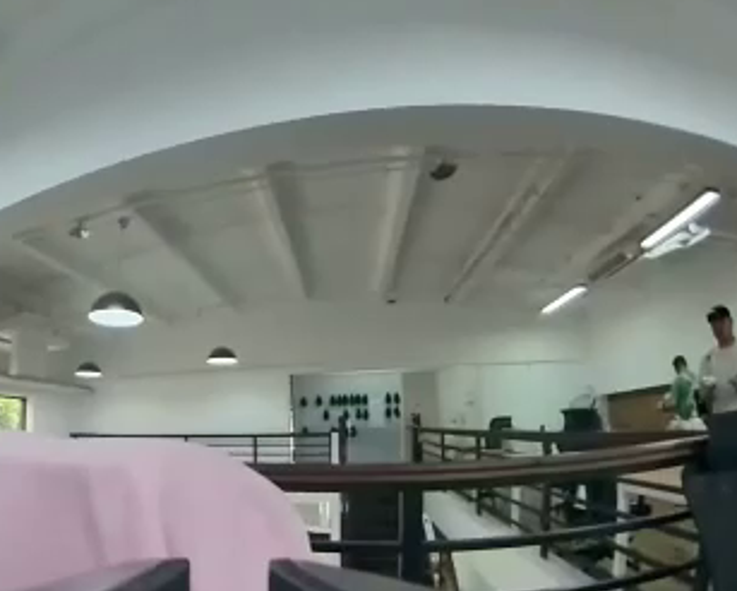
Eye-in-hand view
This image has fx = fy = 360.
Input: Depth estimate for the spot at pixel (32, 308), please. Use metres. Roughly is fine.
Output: 4.42 m
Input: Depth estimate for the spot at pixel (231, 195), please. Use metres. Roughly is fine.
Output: 4.20 m
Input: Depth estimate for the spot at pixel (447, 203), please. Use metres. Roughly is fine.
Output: 4.88 m
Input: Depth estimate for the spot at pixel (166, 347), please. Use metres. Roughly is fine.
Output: 5.70 m
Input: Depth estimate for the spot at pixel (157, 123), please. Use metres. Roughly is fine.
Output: 1.36 m
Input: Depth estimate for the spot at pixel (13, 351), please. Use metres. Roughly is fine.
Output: 3.78 m
